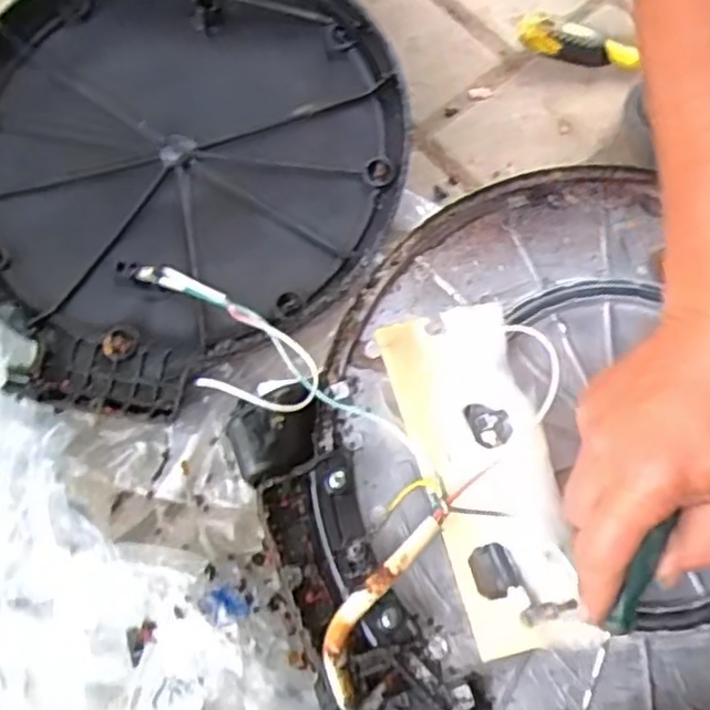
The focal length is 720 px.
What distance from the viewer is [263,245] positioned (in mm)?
475

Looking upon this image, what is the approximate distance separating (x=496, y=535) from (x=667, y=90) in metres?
0.216

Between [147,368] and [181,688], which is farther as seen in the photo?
[147,368]

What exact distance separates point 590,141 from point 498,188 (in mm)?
136

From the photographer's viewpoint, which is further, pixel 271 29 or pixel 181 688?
pixel 271 29

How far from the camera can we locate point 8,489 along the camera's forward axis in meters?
0.410

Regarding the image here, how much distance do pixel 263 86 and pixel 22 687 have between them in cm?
39.4

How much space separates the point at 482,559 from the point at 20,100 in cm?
42.7

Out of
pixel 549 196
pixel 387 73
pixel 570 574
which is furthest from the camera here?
pixel 387 73

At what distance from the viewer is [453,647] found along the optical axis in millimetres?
364

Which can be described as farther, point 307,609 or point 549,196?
point 549,196

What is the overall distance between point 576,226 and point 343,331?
0.152m

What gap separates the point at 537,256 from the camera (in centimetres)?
42.3

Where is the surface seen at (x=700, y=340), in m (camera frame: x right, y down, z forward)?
(0.140, -0.006, 0.299)

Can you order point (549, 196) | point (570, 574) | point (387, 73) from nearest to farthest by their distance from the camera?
point (570, 574), point (549, 196), point (387, 73)

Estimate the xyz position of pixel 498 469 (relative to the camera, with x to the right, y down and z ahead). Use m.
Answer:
(0.073, 0.058, 0.376)

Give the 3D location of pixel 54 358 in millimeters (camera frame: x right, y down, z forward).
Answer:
(-187, 2, 444)

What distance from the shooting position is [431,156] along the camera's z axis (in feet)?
1.670

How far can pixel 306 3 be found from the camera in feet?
1.638

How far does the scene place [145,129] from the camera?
494 mm

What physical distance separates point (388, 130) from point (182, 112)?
0.477 feet

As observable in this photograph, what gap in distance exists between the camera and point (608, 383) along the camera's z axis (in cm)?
32.8

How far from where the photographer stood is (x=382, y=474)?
0.390 metres
